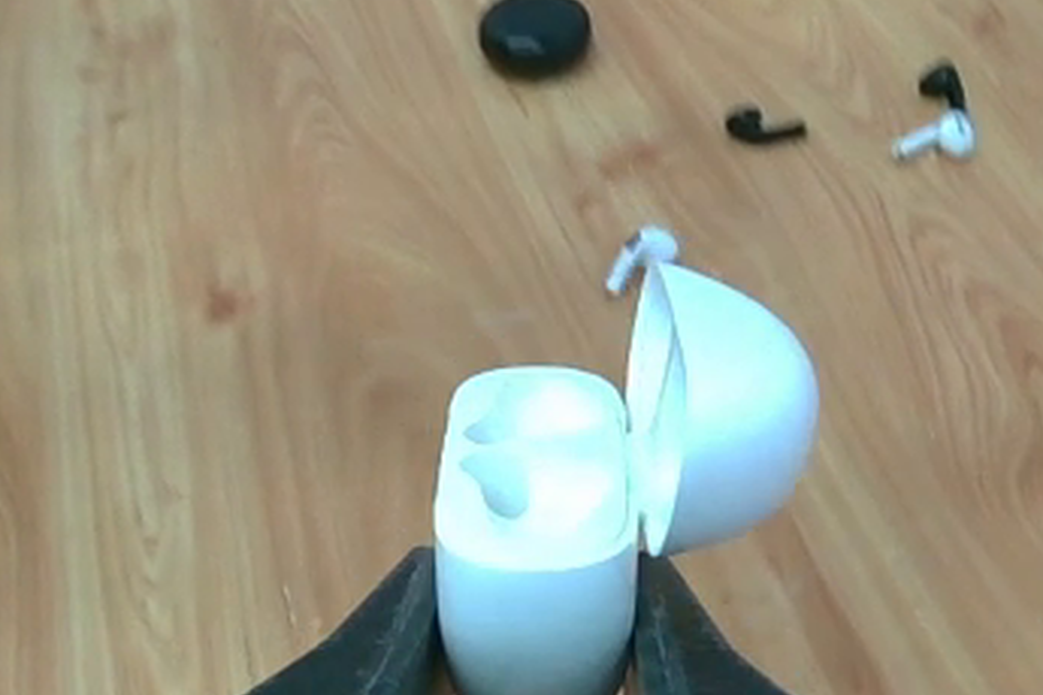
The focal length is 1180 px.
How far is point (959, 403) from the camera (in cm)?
39.0
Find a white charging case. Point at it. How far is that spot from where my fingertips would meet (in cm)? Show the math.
Where the fingertips would meet: at (541, 582), depth ≈ 14.9 cm
White charging case: at (572, 478), depth ≈ 12.1 cm
Forward = object depth - fingertip depth = 12.1 - 14.9 = -2.8 cm
Right of the fingertips ≈ 0.4 cm
Down from the fingertips ≈ -1.4 cm
Distance = √(forward² + right² + down²) = √((-2.8)² + 0.4² + (-1.4)²) = 3.2 cm
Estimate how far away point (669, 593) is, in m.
0.126
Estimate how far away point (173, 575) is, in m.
0.359
